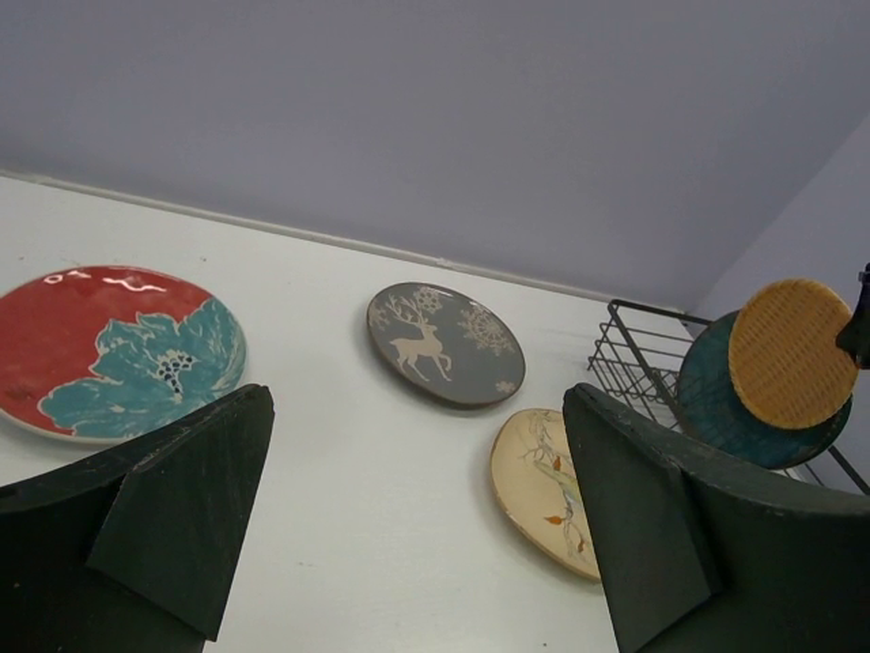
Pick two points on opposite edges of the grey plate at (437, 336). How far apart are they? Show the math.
Actual size ≈ 20.8 cm
Opposite edges: (370, 306), (521, 381)
Apparent size = √((521 - 370)² + (381 - 306)²) = 169 px
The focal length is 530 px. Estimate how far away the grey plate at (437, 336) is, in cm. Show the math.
Depth = focal length × actual size / apparent size = 530 × 20.8 / 169 = 65.2 cm
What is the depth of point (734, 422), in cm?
66.5
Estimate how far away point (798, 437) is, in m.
0.613
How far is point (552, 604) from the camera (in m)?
0.472
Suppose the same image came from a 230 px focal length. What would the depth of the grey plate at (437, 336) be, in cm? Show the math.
Depth = focal length × actual size / apparent size = 230 × 20.8 / 169 = 28.3 cm
